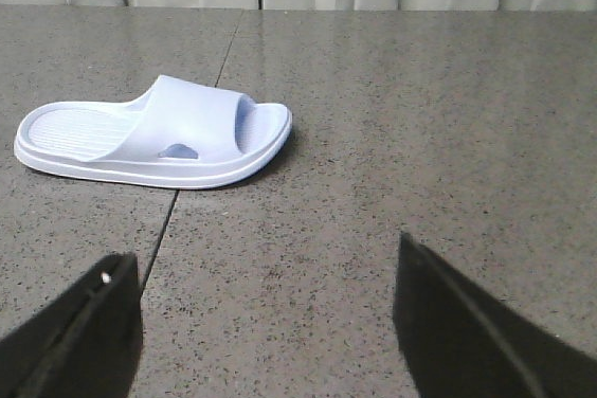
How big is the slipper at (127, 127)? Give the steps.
Real span: about 22.9 cm
Endpoints: (26, 117), (283, 143)
Apparent span = sqrt((283 - 26)^2 + (143 - 117)^2) = 258 px
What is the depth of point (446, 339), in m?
0.089
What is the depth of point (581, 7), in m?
0.711
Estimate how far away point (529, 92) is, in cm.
53.3
